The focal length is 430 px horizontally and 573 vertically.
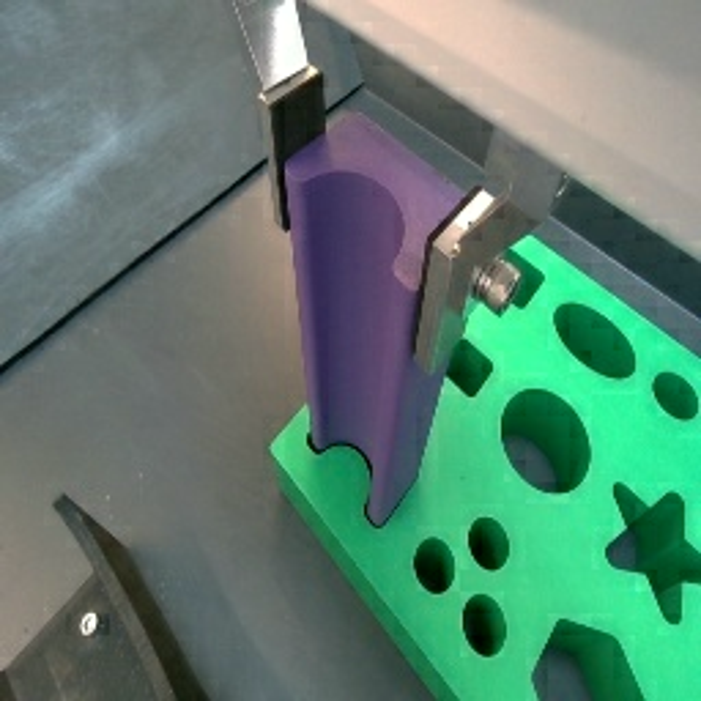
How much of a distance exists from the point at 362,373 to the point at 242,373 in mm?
170

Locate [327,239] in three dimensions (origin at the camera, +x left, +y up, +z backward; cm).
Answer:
(0.5, 2.9, -15.1)

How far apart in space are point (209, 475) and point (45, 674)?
0.399ft

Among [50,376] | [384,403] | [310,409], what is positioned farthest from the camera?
[50,376]

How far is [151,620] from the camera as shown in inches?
9.20

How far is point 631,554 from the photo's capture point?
270 mm

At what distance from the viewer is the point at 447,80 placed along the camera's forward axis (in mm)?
81

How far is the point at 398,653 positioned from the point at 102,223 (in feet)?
1.143

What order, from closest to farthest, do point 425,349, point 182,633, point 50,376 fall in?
point 425,349
point 182,633
point 50,376

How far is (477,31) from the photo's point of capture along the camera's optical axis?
0.242 ft

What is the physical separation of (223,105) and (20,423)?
0.277 m

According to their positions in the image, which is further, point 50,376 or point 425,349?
point 50,376

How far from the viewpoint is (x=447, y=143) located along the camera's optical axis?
1.502ft

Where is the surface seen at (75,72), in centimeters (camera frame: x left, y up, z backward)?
(23.0, 18.0, -36.5)

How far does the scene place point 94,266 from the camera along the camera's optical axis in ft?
1.209

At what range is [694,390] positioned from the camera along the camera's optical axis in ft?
0.881

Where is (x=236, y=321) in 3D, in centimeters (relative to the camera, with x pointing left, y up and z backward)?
(8.9, 1.8, -36.0)

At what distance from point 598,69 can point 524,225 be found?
0.118ft

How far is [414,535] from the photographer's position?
233mm

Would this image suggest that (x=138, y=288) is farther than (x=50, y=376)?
Yes

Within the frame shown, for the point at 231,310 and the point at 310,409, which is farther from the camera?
the point at 231,310

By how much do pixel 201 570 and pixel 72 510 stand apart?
0.280ft

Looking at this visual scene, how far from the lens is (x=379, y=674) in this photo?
24.7cm
